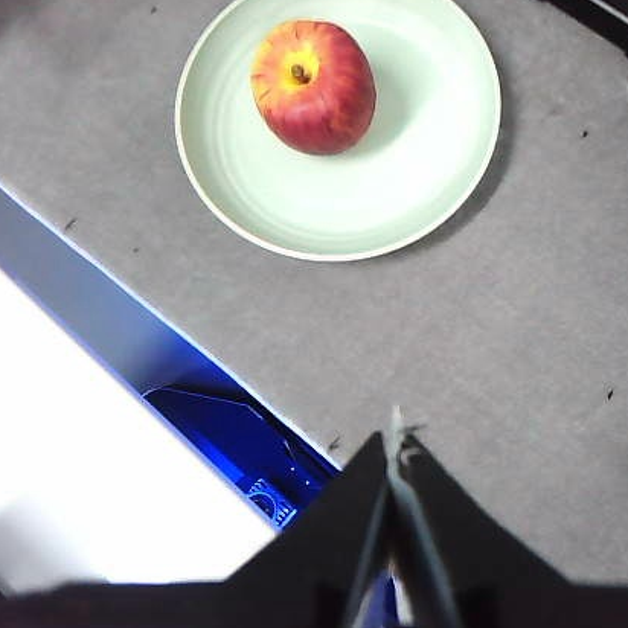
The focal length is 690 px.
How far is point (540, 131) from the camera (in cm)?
43.7
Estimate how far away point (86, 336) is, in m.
0.44
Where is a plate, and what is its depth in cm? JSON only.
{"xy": [363, 201], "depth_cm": 42.5}
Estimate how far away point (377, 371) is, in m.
0.41
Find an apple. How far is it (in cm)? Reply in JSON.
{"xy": [313, 84], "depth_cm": 37.5}
